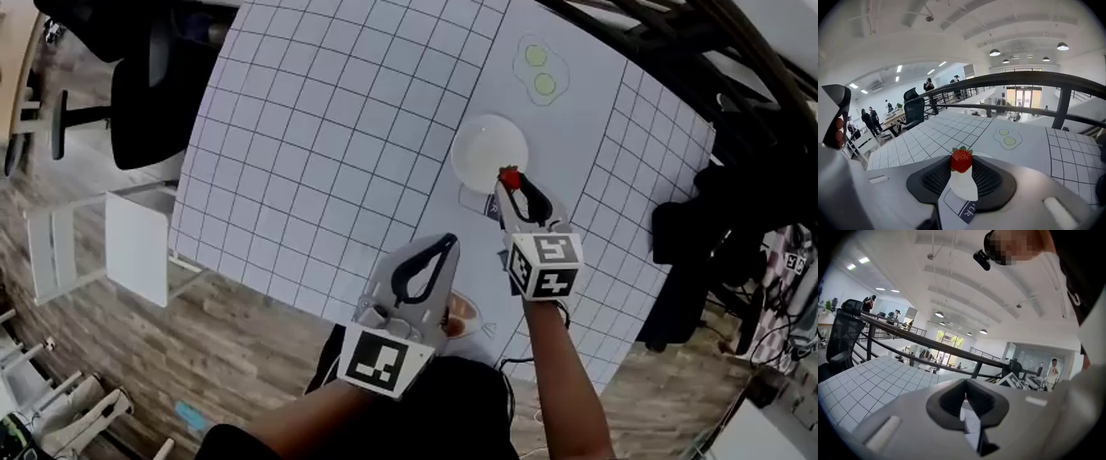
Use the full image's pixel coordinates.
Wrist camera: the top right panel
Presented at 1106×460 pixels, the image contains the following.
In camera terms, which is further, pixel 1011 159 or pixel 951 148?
pixel 951 148

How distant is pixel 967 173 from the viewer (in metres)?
0.186

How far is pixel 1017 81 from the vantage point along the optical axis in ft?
1.148

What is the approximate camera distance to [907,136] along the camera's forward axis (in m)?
0.469

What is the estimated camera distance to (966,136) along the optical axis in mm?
349

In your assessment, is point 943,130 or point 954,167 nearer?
point 954,167

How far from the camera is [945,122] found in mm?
549

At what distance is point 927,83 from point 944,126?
12.126ft

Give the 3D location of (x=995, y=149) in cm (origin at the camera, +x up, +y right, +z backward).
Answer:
(-12.8, 12.5, -24.4)

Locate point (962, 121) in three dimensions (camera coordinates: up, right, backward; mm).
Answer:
(-46, 5, -494)

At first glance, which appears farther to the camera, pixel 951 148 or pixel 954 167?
pixel 951 148

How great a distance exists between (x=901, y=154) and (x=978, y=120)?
492 mm

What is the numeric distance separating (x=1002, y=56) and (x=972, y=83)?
6486 millimetres

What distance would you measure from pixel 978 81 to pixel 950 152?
48.3cm

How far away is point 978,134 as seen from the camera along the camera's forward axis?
0.349 metres

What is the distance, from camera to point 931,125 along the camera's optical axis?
54.2 cm

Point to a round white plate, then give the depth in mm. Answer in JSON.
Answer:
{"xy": [963, 186], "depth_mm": 152}

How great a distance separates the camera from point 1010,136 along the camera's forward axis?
27.7cm

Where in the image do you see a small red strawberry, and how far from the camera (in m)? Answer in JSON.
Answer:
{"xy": [961, 160], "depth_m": 0.091}
